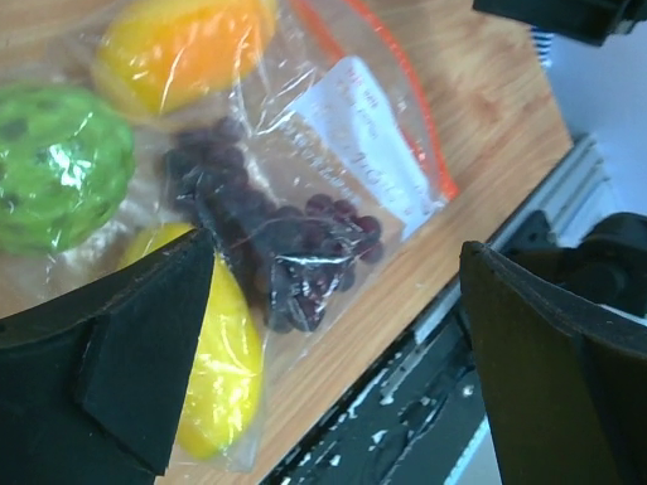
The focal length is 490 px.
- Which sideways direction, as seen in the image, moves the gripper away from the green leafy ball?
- right
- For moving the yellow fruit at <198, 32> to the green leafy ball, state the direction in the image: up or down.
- down
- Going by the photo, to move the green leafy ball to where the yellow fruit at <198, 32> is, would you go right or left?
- right
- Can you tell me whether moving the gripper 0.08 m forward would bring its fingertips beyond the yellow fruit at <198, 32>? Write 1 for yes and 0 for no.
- 0
